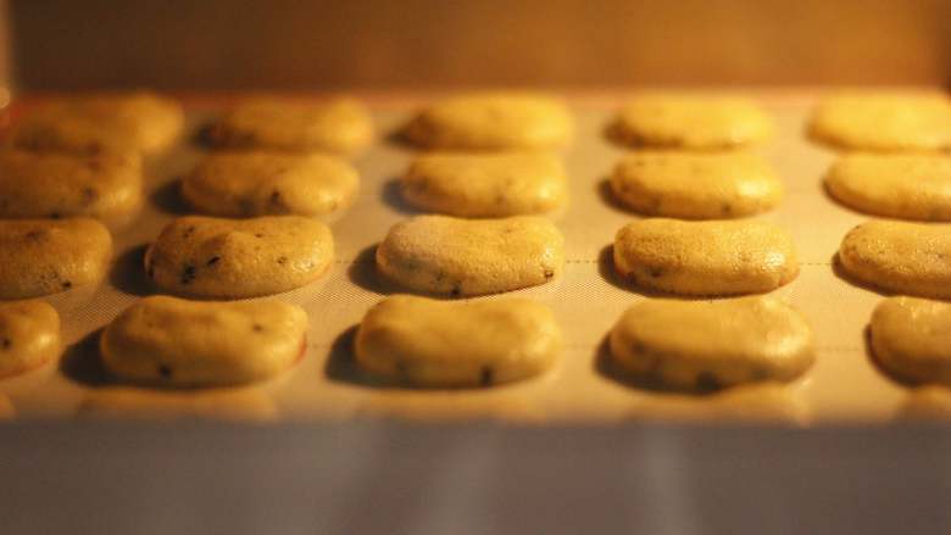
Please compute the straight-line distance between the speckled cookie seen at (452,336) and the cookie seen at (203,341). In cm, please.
approximately 7.8 centimeters
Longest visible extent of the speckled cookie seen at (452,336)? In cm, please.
approximately 6.4 centimeters
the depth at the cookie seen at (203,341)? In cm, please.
approximately 45.0 centimeters
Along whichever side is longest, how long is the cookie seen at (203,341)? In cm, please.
approximately 6.4 centimeters
